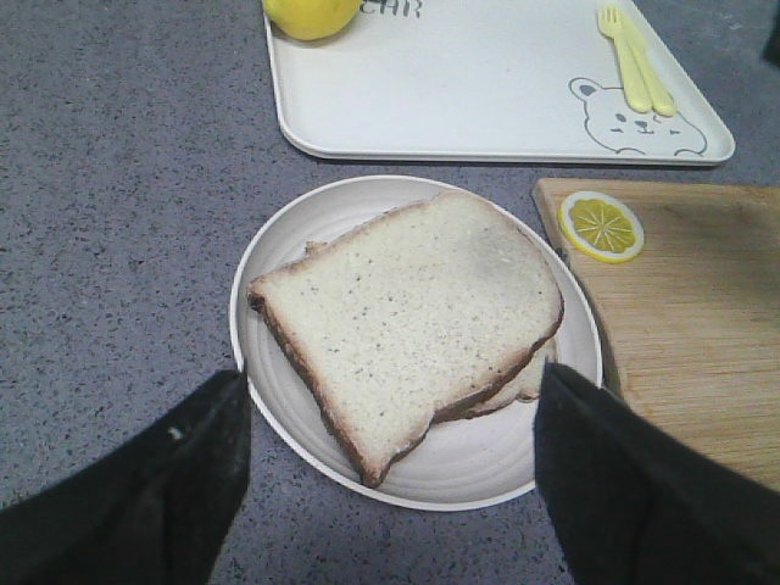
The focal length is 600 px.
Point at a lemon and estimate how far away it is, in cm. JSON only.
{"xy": [597, 222], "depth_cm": 40.0}
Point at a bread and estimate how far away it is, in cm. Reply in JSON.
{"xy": [405, 322], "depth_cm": 28.5}
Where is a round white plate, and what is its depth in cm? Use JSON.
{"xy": [469, 463], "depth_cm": 29.6}
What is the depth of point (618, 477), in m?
0.083
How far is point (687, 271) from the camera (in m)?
0.398
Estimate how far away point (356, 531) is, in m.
0.270
